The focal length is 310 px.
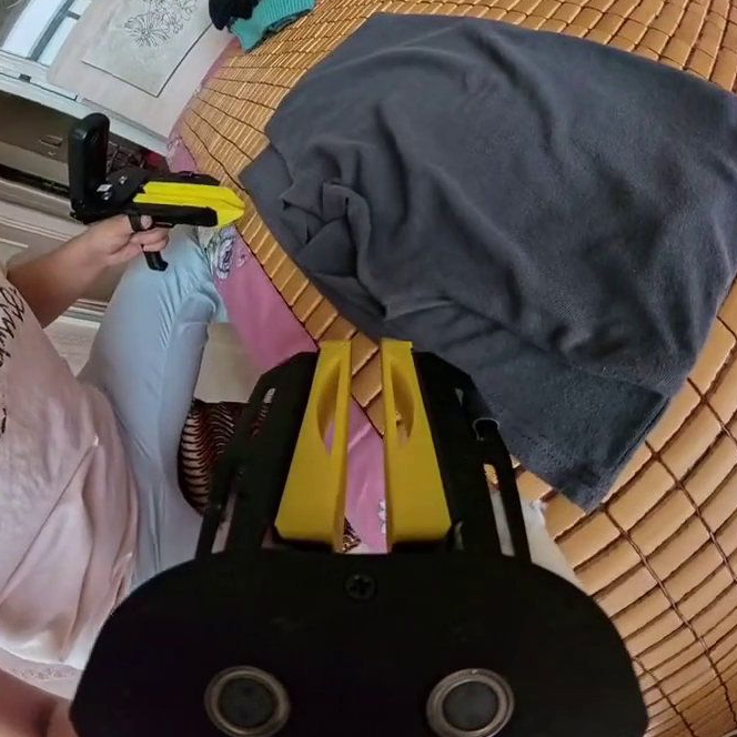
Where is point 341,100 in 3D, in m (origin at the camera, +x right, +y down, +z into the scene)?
(-0.026, -0.274, 0.247)

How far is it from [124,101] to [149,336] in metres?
0.96

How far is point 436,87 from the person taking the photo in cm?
19.4

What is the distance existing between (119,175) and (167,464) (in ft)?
1.08

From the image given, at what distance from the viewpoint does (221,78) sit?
0.53 meters

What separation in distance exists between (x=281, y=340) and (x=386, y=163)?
0.18 metres

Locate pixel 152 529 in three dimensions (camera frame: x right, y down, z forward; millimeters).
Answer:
(-223, 175, 258)

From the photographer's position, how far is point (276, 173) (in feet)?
0.99

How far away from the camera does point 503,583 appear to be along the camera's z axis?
46 mm

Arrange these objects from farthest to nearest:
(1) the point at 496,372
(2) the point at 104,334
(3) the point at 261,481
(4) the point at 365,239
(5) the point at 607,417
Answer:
1. (2) the point at 104,334
2. (4) the point at 365,239
3. (1) the point at 496,372
4. (5) the point at 607,417
5. (3) the point at 261,481

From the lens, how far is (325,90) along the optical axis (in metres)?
0.26

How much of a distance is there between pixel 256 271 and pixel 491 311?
0.816 feet

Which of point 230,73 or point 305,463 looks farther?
point 230,73

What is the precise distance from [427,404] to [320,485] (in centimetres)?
3.8

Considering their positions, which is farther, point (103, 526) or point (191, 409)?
point (191, 409)

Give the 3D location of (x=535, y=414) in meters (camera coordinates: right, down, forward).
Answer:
(0.092, 0.026, 0.158)

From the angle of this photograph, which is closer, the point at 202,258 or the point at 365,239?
the point at 365,239

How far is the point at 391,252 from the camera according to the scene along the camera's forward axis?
0.21 meters

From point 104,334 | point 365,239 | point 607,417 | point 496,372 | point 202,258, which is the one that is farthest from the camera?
point 202,258

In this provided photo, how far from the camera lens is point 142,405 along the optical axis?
0.34 metres

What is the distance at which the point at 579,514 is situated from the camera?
0.14 metres

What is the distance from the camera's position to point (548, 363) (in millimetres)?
156

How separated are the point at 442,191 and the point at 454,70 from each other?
0.446 feet
